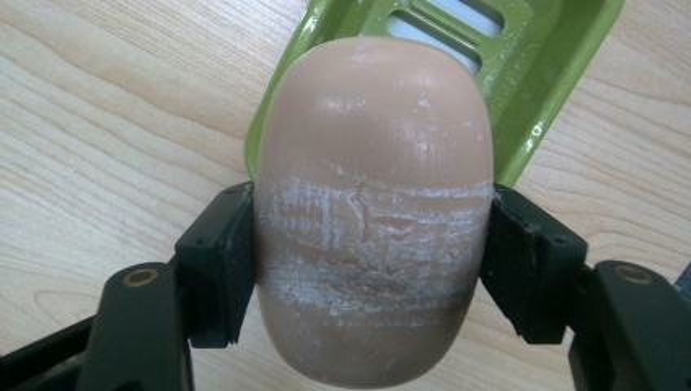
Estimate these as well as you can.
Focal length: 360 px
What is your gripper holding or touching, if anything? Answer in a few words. A pale bar of soap
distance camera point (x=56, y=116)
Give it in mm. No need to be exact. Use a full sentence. From the lens, point (x=56, y=116) is about 155 mm away.
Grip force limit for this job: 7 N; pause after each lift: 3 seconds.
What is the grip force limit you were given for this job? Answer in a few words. 7 N
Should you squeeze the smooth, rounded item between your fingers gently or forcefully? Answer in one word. Gently
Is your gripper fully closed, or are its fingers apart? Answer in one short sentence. Your gripper is partly open, with its fingers apart around an object.
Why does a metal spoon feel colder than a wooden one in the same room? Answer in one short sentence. Metal conducts heat away from the skin faster than wood does.
